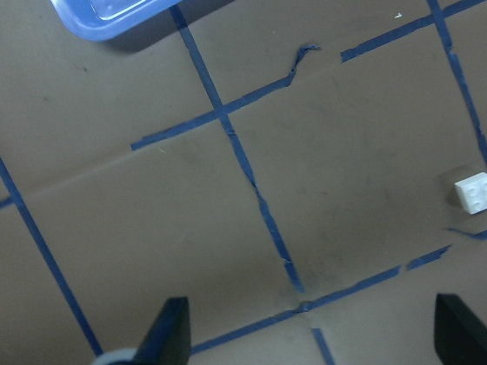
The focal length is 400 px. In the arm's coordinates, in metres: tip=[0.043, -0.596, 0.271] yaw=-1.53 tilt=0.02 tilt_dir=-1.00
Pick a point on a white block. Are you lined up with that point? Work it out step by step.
White block: pixel (478, 194)
Spot straight below the gripper: (287, 188)
Offset right in the picture ≈ 0.193 m
Offset up in the picture ≈ -0.006 m
Picture right, in the arm's axes = (cos(yaw), sin(yaw)) = (cos(-1.53), sin(-1.53)) = (0.041, -0.999)
Picture up, in the arm's axes = (-sin(yaw), cos(yaw)) = (0.999, 0.041)
Move = offset right · picture right + offset up · picture up = 0.193 · (0.041, -0.999) + (-0.006) · (0.999, 0.041) = (0.002, -0.193) m
Goal = tip + move = (0.043, -0.596) + (0.002, -0.193) = (0.045, -0.789) m
Length of the move = √(0.002² + (-0.193)²) = 0.193 m
Lined up (within 0.02 m)? 0.193 ≥ 0.02, so no
